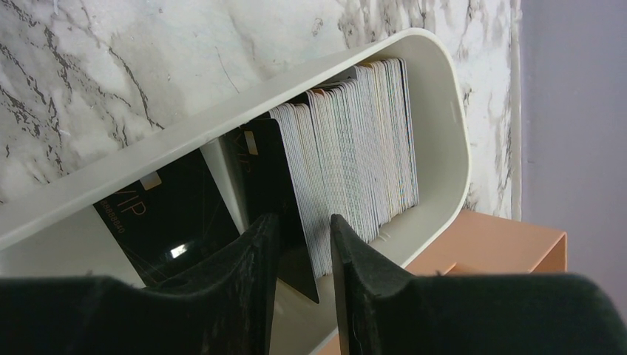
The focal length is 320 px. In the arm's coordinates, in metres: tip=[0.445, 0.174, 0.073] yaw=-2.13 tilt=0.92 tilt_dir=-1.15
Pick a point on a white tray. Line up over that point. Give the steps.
White tray: pixel (51, 216)
Spot straight below the gripper: (304, 220)
Error right in the picture ≈ -0.090 m
Error up in the picture ≈ 0.019 m
Picture right, in the arm's axes = (cos(yaw), sin(yaw)) = (cos(-2.13), sin(-2.13)) = (-0.531, -0.848)
Picture up, in the arm's axes = (-sin(yaw), cos(yaw)) = (0.848, -0.531)
Move = error right · picture right + error up · picture up = -0.090 · (-0.531, -0.848) + 0.019 · (0.848, -0.531) = (0.064, 0.066) m
Goal = tip + move = (0.445, 0.174) + (0.064, 0.066) = (0.509, 0.240) m
Distance to move = √(0.064² + 0.066²) = 0.092 m
Lined up already (within 0.02 m)? 0.092 ≥ 0.02, so no
